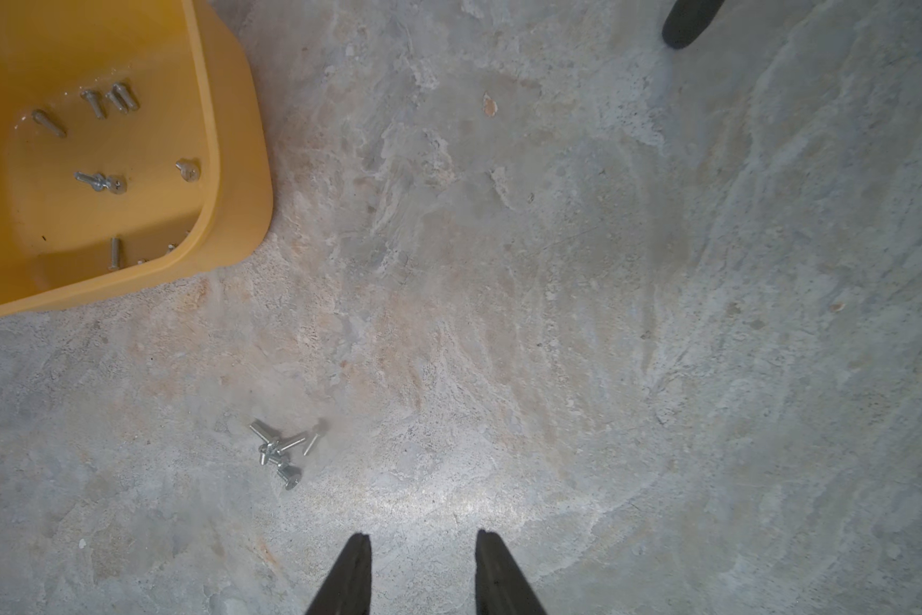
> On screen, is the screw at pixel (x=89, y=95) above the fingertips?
Yes.
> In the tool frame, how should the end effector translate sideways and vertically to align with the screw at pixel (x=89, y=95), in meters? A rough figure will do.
You'd move 0.24 meters to the left and 0.12 meters up.
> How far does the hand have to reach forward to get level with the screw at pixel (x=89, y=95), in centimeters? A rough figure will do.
Close to 24 centimeters.
